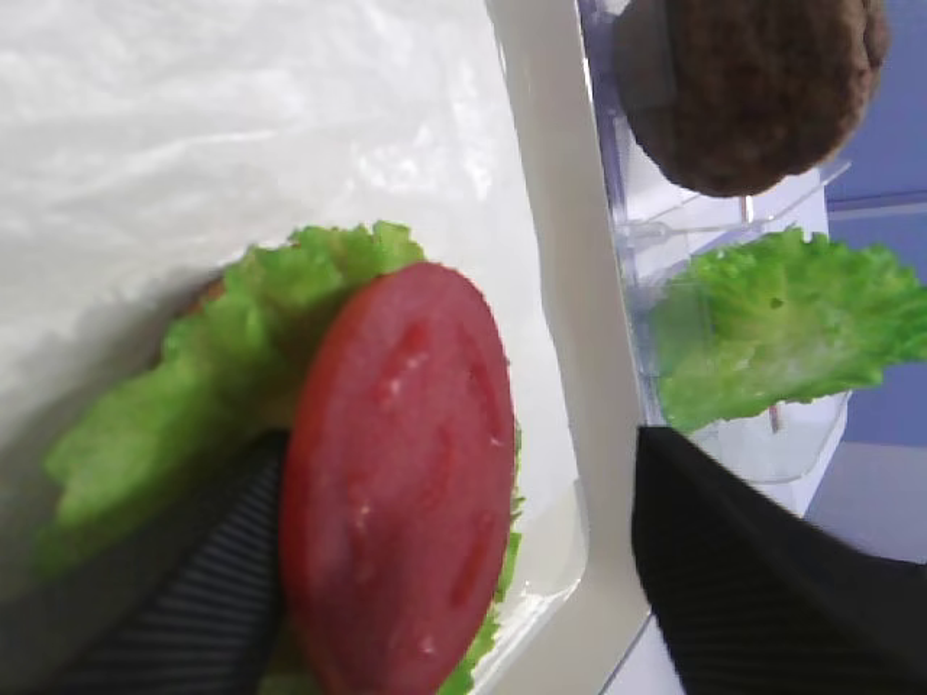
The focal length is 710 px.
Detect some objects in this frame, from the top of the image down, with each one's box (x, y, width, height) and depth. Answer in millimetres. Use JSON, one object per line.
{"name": "white paper sheet", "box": [0, 0, 576, 589], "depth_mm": 132}
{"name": "clear plastic container", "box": [579, 0, 270, 484], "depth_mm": 281}
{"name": "white tray", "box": [0, 0, 647, 695], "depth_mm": 132}
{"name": "brown meat patty", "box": [616, 0, 275, 197], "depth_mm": 247}
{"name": "green lettuce leaf", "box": [36, 222, 388, 354], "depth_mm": 118}
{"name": "green lettuce leaf", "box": [650, 226, 277, 205], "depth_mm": 286}

